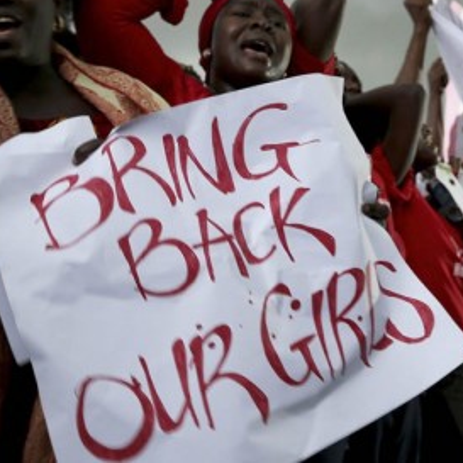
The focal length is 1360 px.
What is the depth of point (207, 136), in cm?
215.9
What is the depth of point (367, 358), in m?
2.105
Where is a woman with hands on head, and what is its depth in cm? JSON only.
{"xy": [223, 29], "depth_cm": 269.7}
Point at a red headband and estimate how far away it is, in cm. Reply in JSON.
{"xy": [223, 0], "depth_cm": 272.6}
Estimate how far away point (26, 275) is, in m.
1.990
